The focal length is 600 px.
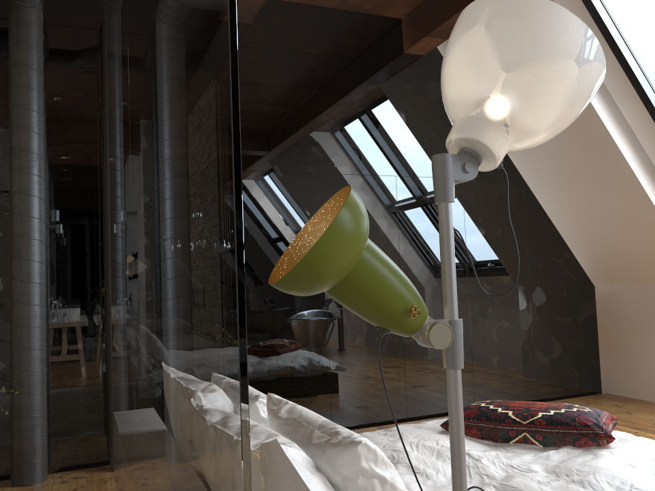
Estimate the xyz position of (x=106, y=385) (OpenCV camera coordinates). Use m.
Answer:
(-1.48, 0.94, 4.06)

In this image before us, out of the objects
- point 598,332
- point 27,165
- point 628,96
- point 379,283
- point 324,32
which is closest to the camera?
point 379,283

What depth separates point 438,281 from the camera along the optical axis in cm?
510

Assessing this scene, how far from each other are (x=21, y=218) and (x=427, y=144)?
3.17 m

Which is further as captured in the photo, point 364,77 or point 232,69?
point 364,77

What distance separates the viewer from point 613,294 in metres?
5.56

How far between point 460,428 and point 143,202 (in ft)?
3.44

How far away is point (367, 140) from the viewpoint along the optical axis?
494cm

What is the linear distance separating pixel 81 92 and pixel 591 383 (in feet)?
16.4

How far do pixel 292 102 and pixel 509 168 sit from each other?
2107mm

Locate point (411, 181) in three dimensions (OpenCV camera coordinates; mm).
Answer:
(710, -535, 5071)

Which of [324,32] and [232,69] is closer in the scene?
[232,69]

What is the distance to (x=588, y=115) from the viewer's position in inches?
178

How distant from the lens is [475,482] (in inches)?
90.0

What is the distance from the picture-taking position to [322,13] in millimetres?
4866

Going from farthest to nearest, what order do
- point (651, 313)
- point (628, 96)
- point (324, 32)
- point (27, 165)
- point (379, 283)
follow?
point (651, 313) → point (324, 32) → point (628, 96) → point (27, 165) → point (379, 283)

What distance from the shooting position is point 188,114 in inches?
36.9

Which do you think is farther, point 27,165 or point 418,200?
point 418,200

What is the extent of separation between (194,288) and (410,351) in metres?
4.21

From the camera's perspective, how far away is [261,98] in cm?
461

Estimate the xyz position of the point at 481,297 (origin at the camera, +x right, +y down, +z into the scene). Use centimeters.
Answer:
(134, 45, 525)

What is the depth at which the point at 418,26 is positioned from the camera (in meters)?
4.90

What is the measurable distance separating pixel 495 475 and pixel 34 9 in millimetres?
3761
